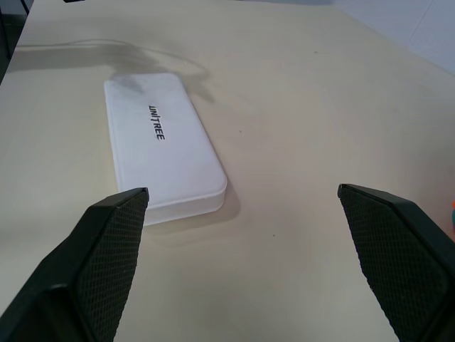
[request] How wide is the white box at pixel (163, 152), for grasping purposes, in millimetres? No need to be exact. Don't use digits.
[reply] Eighty millimetres.
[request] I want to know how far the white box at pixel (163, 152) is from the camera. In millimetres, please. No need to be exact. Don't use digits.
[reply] Two hundred twenty-eight millimetres.
